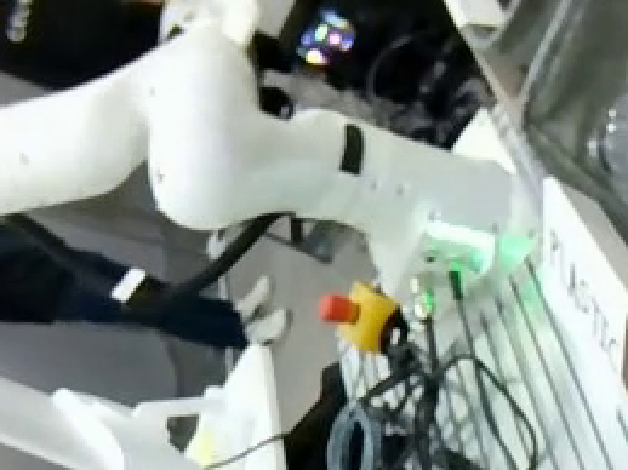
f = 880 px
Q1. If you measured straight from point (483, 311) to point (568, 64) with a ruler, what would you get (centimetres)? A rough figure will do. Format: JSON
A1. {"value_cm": 43}

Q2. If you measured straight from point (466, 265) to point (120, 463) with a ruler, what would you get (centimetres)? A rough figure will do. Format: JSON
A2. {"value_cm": 46}

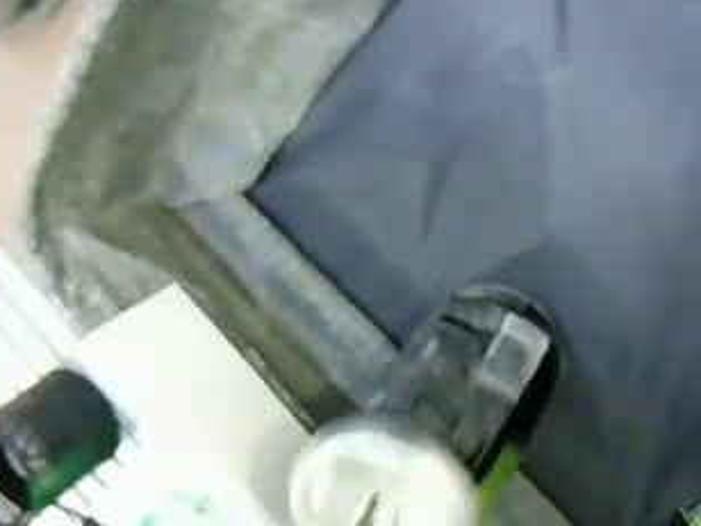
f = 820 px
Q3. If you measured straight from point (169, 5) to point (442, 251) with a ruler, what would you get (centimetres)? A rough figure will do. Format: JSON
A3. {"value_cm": 13}

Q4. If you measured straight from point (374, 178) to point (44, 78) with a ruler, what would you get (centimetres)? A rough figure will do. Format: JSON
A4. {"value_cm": 16}

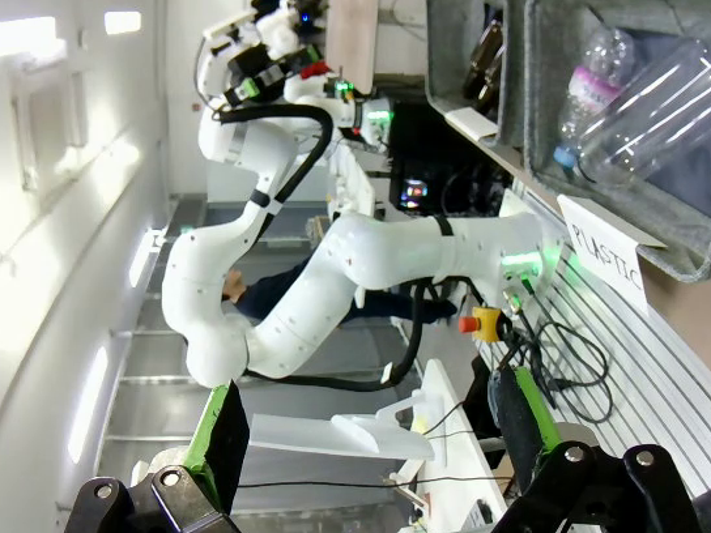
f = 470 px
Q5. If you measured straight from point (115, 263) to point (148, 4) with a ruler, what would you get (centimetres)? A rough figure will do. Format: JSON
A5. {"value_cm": 309}

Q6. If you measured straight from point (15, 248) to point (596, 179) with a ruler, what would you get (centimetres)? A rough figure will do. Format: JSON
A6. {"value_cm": 303}

